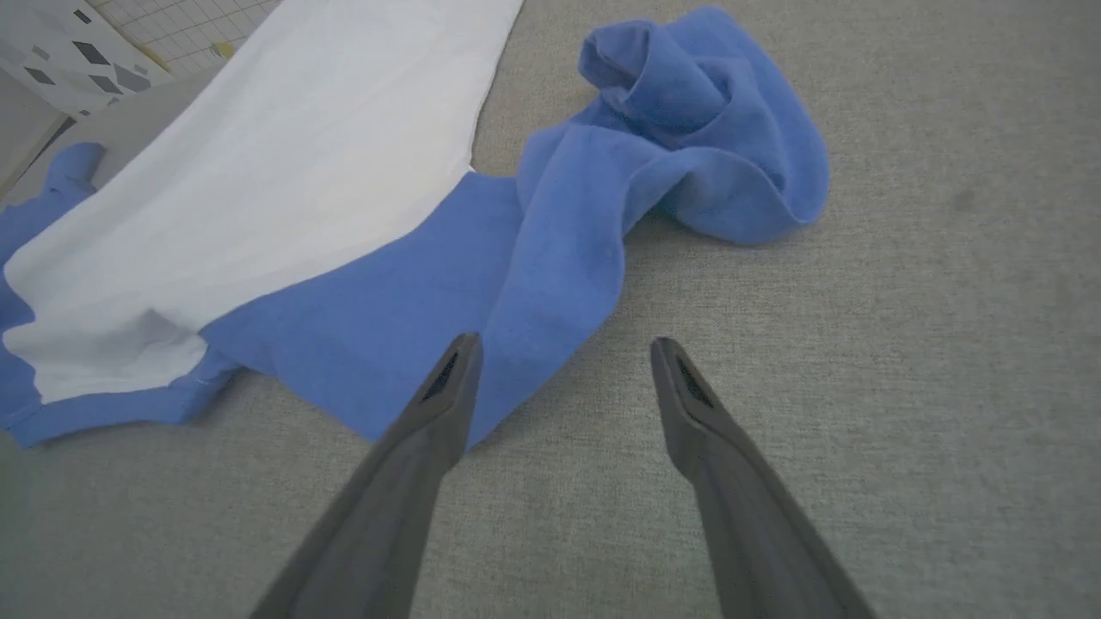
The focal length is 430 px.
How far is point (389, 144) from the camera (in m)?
0.248
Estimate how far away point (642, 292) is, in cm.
16.7
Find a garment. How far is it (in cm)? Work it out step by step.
Location: (380, 315)
Opposite edges: (297, 393), (781, 74)
Size in pixels = √((781 − 297)² + (393 − 74)²) = 580 px
Actual size ≈ 24.7 cm
Depth = focal length × actual size / size in pixels = 430 × 24.7 / 580 = 18.3 cm
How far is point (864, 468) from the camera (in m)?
0.132
